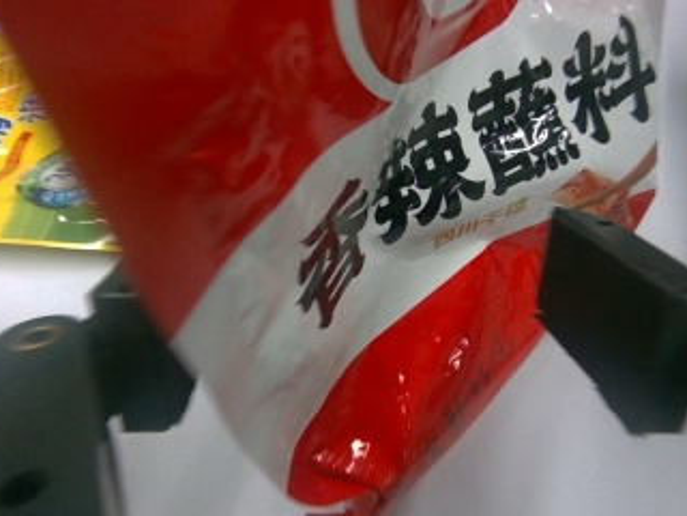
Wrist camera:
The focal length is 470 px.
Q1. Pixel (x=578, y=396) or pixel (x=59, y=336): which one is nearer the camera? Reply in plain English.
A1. Of the two, pixel (x=578, y=396) and pixel (x=59, y=336), the one nearest the camera is pixel (x=59, y=336).

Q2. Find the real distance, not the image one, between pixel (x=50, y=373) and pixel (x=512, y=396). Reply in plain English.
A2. A string stretched from pixel (x=50, y=373) to pixel (x=512, y=396) would measure 14.1 cm.

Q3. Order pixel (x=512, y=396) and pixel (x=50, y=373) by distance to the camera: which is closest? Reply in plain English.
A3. Of pixel (x=512, y=396) and pixel (x=50, y=373), the camera is closer to pixel (x=50, y=373).

